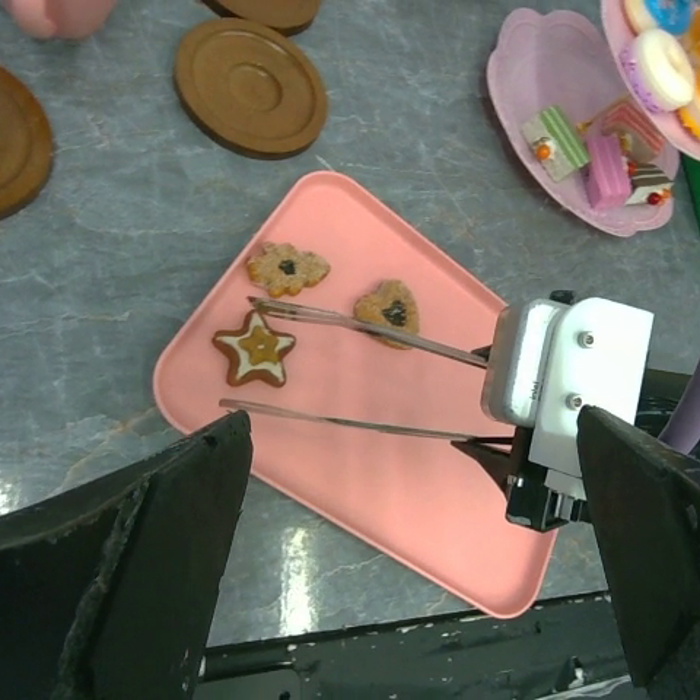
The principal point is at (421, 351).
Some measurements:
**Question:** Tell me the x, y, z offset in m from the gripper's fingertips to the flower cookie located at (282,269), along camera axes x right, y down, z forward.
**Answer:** [-0.092, -0.075, 0.236]

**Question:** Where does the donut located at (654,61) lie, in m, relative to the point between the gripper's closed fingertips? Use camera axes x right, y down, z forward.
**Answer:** [0.189, -0.252, 0.305]

